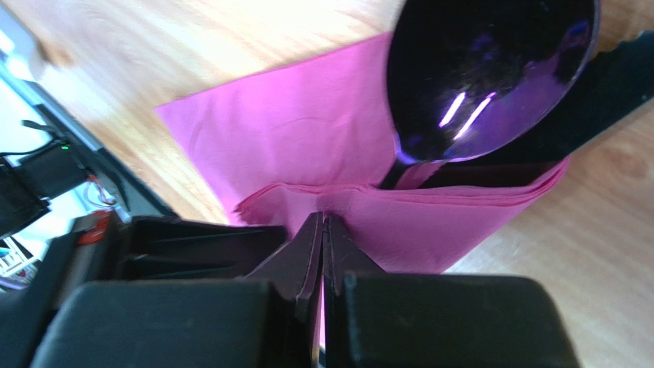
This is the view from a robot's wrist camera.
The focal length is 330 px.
- Between the dark purple spoon at pixel (489,68) and the surface at (274,123), how much farther out is the latter? Reply in plain English.
- The offset in depth of the surface at (274,123) relative to the dark purple spoon at pixel (489,68) is 2.7 inches.
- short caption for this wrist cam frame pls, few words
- Shiny dark utensils in a pink pouch
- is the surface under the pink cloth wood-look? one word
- Yes
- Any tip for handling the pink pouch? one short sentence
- Pinch the fabric gently and keep it level so the utensils don't slide out.
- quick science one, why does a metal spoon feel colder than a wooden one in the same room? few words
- Metal conducts heat away faster
